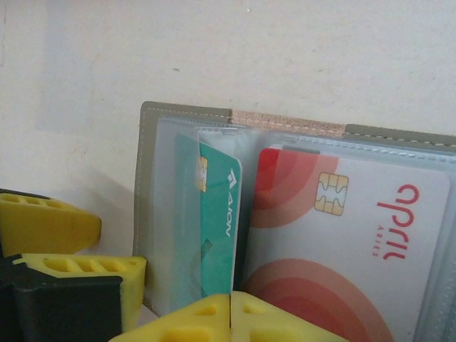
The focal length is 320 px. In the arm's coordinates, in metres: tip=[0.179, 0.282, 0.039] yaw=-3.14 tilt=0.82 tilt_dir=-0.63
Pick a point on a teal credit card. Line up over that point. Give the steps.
Teal credit card: at (219, 216)
Spot straight below the gripper: (267, 294)
Gap right in the picture ≈ -0.008 m
Gap up in the picture ≈ 0.027 m
Picture right, in the arm's axes = (cos(yaw), sin(yaw)) = (cos(-3.14), sin(-3.14)) = (-1.000, -0.002)
Picture up, in the arm's axes = (-sin(yaw), cos(yaw)) = (0.002, -1.000)
Move = gap right * picture right + gap up * picture up = -0.008 * (-1.000, -0.002) + 0.027 * (0.002, -1.000) = (0.008, -0.027) m
Target = tip + move = (0.179, 0.282) + (0.008, -0.027) = (0.187, 0.255) m
Distance to move = sqrt(0.008^2 + (-0.027)^2) = 0.028 m
Already lined up (within 0.02 m)? 0.028 >= 0.02, so no
